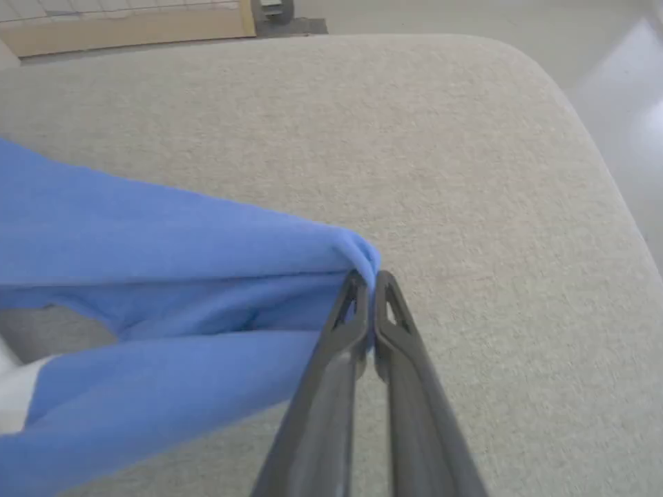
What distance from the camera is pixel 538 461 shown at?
17.6 centimetres

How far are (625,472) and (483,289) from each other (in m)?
0.13

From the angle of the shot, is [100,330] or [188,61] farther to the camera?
[188,61]

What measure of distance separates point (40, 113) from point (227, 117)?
0.415 feet

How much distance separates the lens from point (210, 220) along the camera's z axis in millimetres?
178

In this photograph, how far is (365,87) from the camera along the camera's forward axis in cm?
25.9

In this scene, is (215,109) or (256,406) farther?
(215,109)

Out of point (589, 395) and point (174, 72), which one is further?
point (174, 72)

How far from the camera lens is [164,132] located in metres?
0.23

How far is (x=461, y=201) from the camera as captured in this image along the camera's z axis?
22.5cm

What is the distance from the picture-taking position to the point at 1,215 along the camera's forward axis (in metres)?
0.20

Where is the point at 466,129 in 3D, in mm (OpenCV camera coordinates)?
(102, -90, 251)

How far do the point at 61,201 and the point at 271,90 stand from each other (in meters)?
0.15

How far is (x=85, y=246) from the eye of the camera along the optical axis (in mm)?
177

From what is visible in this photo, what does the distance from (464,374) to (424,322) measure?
35mm

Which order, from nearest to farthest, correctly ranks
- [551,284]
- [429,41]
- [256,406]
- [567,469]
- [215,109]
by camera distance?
[256,406]
[567,469]
[551,284]
[215,109]
[429,41]

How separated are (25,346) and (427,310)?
0.23 metres

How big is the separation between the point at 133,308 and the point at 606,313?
0.932 ft

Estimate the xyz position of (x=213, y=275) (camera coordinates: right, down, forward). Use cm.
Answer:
(-5.6, 1.3, 16.8)

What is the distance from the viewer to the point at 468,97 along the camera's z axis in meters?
0.27

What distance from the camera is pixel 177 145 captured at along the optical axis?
228 mm

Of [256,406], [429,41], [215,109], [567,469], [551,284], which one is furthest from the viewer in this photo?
[429,41]

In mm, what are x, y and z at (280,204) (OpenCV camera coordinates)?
(-31, -27, 212)
